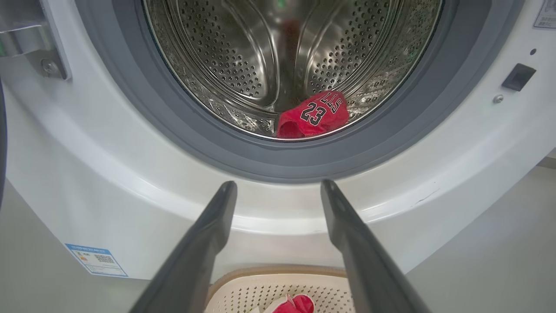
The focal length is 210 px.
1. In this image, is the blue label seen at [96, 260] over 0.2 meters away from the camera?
Yes
